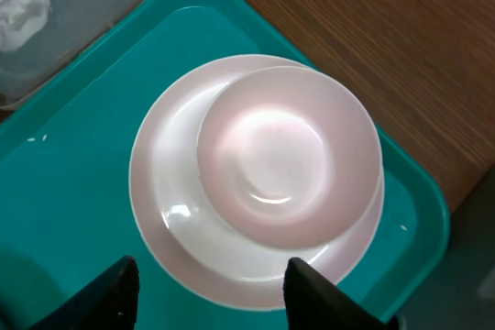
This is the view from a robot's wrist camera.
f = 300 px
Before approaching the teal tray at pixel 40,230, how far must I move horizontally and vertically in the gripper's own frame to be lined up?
134 mm left; 73 mm down
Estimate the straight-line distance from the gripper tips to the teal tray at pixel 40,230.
192 mm
